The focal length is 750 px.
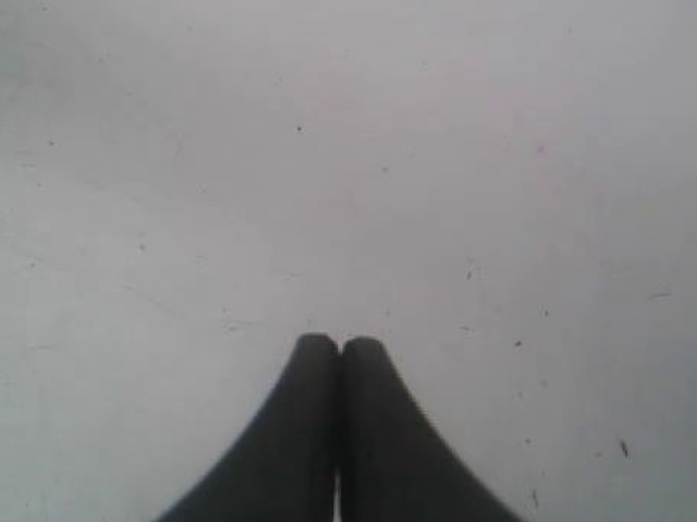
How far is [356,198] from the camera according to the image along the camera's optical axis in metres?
0.264

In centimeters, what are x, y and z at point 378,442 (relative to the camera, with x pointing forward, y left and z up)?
(8.8, -0.3, -2.1)

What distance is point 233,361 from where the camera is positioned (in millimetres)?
255

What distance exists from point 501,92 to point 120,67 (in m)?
0.138

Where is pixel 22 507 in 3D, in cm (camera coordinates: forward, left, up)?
(24.7, 10.4, -7.8)

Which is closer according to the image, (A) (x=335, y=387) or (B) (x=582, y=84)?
(A) (x=335, y=387)

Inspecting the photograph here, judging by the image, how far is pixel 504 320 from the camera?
262 mm

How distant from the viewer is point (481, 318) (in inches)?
10.28

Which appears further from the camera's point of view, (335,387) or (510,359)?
(510,359)

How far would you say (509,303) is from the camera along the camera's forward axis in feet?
0.860

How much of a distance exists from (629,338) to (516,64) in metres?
0.105

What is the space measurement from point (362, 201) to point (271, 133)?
0.041 m

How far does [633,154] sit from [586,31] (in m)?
0.049

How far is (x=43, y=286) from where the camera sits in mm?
255

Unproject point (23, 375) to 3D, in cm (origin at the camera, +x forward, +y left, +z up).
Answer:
(25.2, 10.7, -3.7)

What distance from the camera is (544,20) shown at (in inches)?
10.81

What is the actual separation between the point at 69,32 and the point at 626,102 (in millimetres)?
204

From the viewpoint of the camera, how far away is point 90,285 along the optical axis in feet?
0.839

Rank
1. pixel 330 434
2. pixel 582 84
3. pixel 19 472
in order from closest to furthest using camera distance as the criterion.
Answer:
pixel 330 434
pixel 19 472
pixel 582 84

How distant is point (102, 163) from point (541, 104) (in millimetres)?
158

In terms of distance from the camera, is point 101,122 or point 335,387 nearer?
point 335,387

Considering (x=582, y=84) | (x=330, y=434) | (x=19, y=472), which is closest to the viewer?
(x=330, y=434)

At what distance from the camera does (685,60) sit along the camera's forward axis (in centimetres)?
27.6
